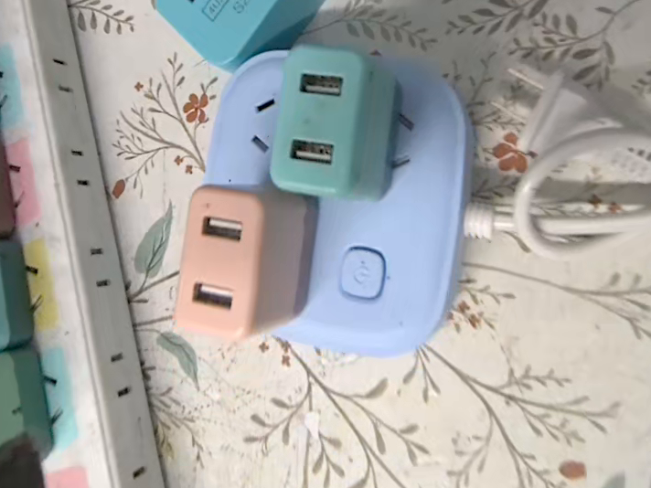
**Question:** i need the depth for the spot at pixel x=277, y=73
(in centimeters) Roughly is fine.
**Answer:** 23 cm.

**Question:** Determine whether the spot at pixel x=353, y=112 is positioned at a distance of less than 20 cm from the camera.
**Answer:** Yep.

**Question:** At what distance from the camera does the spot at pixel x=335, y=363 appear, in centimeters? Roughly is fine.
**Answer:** 25 cm.

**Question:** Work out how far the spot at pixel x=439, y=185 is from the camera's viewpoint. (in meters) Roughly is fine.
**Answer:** 0.21 m.

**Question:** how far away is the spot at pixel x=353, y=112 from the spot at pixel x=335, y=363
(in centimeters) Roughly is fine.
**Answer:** 11 cm.

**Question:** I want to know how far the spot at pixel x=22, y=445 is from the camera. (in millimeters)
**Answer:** 97 mm.

